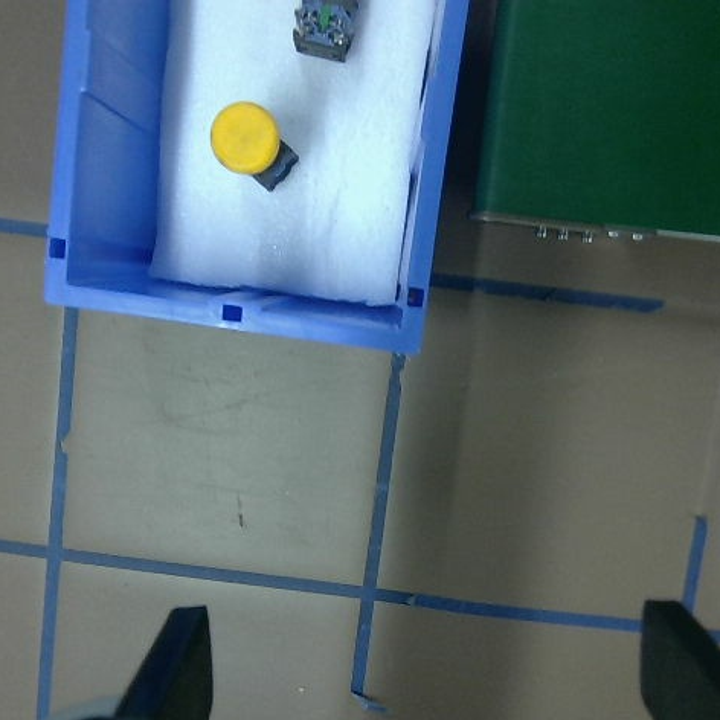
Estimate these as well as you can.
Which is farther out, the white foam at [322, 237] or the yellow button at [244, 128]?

The white foam sits farther back.

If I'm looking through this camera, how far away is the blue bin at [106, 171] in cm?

It's 40.6 cm away.

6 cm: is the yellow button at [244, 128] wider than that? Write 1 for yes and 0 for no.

0

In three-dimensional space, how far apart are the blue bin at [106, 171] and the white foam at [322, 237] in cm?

I'd say 14.1 cm.

